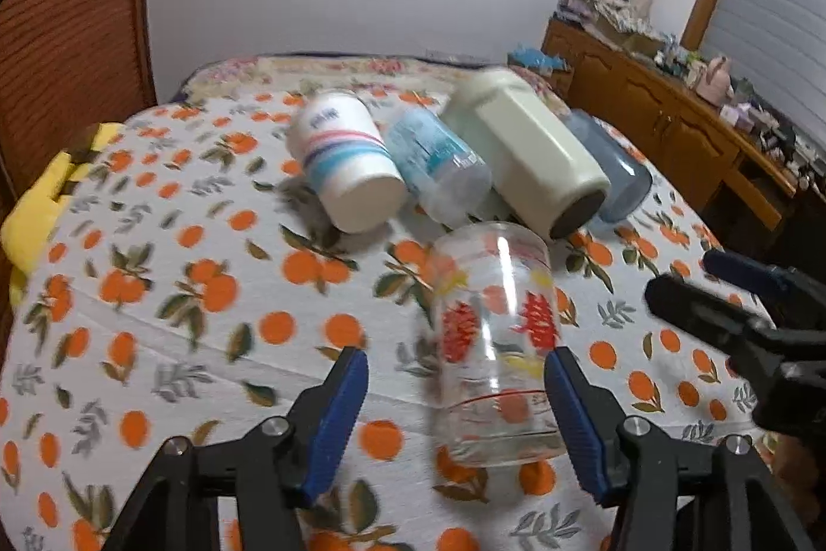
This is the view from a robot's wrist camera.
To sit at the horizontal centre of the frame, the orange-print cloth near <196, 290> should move right.
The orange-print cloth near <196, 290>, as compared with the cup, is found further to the left in the image.
